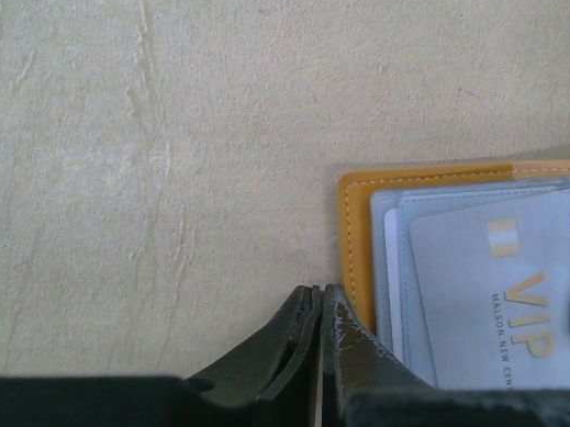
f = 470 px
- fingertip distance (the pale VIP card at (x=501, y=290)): 5.5 centimeters
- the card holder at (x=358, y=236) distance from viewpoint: 14.8 centimeters
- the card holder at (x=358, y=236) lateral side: right
